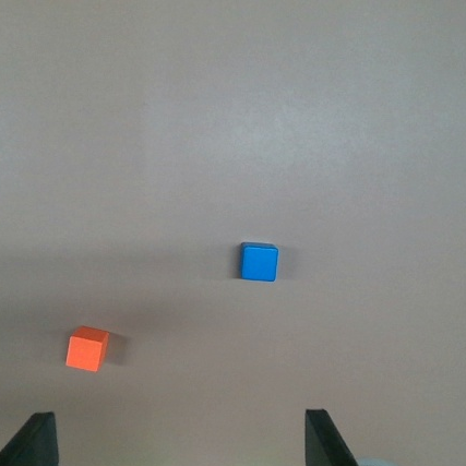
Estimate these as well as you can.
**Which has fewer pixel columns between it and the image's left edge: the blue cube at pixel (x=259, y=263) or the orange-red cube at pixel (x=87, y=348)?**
The orange-red cube.

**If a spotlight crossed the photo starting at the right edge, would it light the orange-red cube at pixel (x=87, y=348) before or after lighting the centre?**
After.

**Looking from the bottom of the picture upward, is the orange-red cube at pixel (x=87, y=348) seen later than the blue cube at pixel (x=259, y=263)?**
No.

